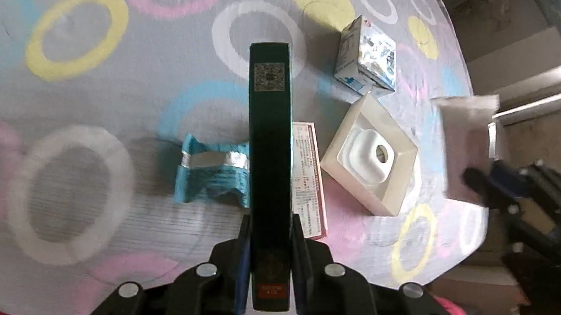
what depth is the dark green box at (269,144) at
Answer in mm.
99
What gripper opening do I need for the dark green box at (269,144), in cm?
1.6
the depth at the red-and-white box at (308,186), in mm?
202
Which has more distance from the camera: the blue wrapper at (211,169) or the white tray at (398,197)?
white tray
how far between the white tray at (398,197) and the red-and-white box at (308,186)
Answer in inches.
4.9
